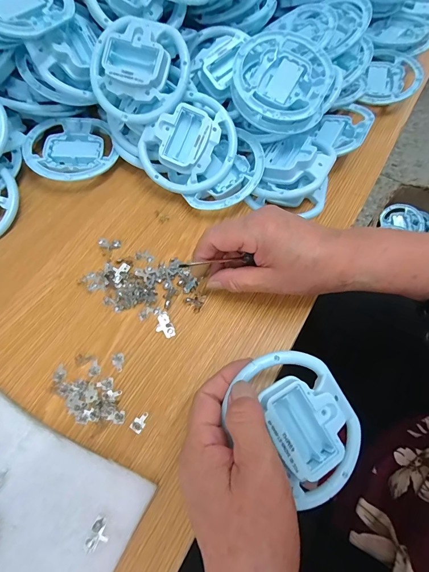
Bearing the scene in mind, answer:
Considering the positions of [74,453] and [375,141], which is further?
[375,141]

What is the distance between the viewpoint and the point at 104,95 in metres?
0.342

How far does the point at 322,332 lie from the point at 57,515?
0.373 metres

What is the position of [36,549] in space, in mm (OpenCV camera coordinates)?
(-120, 177, 218)

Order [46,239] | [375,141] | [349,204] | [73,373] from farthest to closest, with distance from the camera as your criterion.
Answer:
[375,141]
[349,204]
[46,239]
[73,373]

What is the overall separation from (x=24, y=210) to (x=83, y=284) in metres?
0.124

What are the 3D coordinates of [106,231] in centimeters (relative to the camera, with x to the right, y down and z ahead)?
(-11.5, -5.8, 34.4)

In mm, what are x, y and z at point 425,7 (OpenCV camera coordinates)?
(327, -432, 505)

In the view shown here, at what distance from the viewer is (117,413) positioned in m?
0.264

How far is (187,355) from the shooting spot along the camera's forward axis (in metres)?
0.287

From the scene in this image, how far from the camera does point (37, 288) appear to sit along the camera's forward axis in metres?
0.315

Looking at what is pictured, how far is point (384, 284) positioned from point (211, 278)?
143 mm

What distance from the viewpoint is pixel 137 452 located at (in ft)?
0.821

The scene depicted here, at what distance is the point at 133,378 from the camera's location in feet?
0.907

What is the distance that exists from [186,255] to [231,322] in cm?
8.3

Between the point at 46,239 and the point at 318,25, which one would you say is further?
the point at 318,25

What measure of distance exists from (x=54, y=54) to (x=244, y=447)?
0.400 m

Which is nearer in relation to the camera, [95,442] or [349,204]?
[95,442]

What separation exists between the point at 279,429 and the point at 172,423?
9.1 centimetres

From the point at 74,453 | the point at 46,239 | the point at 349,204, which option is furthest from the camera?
the point at 349,204

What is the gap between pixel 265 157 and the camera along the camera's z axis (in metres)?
0.352

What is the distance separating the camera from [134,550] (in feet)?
0.734

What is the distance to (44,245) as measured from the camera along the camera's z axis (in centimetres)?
33.7
